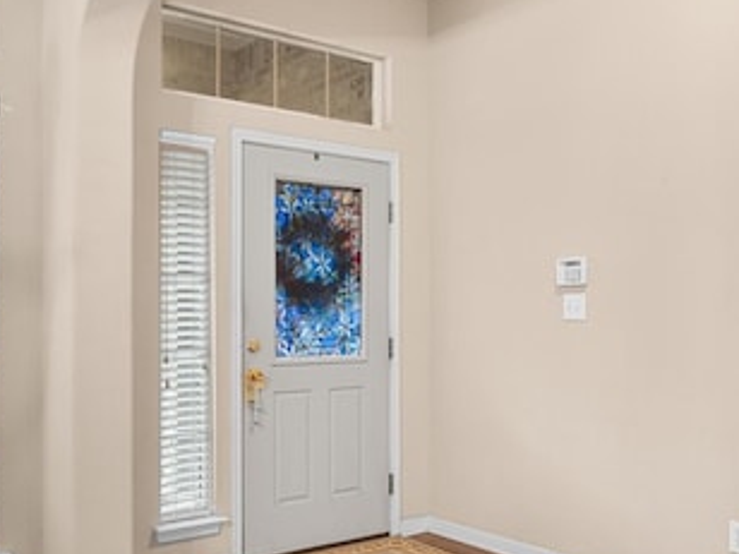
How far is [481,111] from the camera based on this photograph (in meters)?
4.63

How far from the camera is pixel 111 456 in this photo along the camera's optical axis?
329 cm

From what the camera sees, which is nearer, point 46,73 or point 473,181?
point 46,73

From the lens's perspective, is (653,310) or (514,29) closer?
(653,310)

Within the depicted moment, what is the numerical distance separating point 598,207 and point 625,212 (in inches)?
5.9

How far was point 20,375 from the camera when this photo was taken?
11.4 ft

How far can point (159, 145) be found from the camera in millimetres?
3919

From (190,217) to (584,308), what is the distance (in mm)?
1943

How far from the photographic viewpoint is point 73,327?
3.24m

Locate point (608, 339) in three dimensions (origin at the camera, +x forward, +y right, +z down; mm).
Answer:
(3933, 1114, 296)

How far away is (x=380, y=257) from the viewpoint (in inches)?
187

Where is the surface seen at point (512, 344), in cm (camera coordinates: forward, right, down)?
(440, 75, 36)

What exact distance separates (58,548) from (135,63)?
6.82 ft

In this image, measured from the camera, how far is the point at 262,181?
14.0 feet

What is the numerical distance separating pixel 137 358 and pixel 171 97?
1236mm

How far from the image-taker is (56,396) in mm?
3380

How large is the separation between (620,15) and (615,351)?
1.55 m

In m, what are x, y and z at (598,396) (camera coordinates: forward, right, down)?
(3.96, 1.08, 0.57)

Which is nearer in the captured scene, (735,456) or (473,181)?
(735,456)

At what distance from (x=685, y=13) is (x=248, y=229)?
87.2 inches

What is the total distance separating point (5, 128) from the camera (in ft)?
11.5
